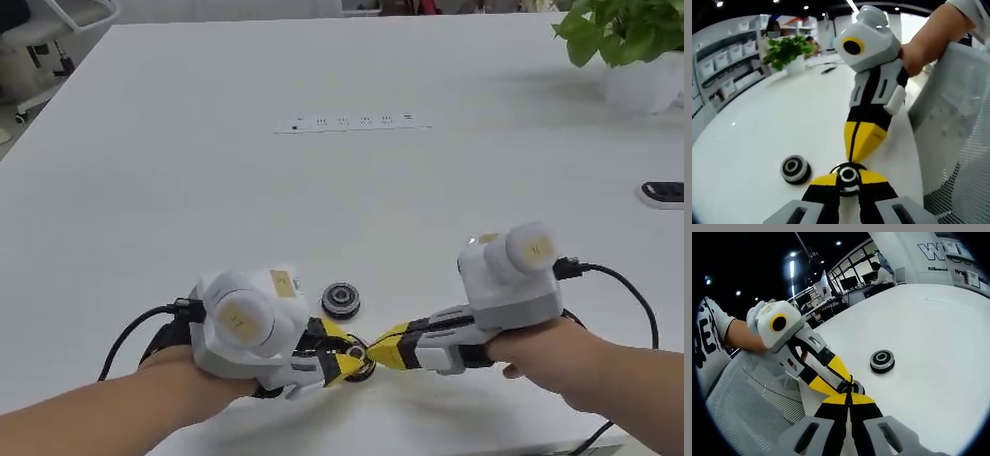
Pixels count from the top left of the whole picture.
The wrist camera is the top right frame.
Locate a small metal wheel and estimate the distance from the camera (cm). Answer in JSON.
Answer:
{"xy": [847, 174], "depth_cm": 12.1}

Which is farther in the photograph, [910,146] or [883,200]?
[910,146]

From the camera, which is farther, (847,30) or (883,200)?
(847,30)

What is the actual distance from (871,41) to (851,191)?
0.170 metres

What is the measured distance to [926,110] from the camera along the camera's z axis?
190 mm

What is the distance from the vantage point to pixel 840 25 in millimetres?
3968

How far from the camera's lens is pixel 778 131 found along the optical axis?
0.770 feet

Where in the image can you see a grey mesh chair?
(965, 127)

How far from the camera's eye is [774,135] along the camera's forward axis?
22.1cm

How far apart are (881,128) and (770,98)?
1.603ft

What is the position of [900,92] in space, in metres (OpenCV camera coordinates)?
(0.061, -0.021, 0.106)

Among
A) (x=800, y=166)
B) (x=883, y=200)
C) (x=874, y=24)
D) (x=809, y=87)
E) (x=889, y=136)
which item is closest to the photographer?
(x=883, y=200)

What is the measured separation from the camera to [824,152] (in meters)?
0.172

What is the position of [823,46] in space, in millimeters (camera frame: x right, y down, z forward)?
(-767, -2762, 4300)

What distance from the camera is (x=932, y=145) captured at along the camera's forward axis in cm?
98.9

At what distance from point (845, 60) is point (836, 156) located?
0.140 metres

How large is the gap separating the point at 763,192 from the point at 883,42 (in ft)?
0.852

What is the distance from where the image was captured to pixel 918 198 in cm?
8.4

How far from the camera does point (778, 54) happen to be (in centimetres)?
59.8
